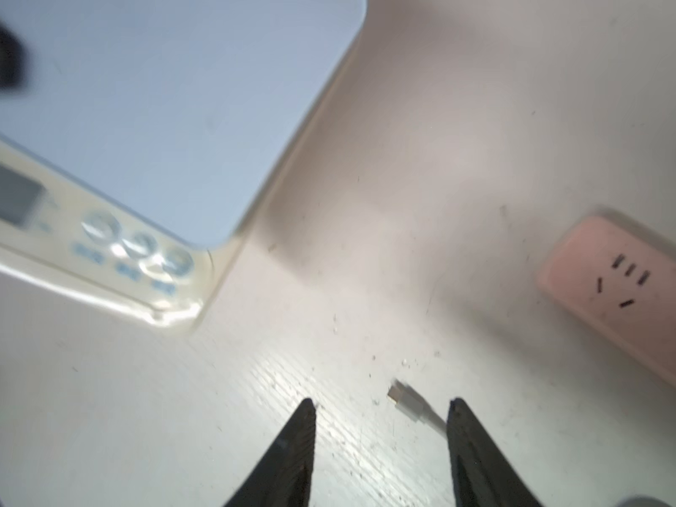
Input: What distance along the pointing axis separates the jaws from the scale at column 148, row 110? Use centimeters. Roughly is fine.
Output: 6 cm.
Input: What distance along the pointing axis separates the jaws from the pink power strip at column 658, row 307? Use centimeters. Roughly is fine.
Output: 5 cm.
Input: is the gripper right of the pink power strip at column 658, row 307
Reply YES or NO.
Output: NO.
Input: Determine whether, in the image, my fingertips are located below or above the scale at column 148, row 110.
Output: Below.
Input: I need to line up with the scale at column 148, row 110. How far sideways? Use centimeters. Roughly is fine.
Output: Left by 10 cm.
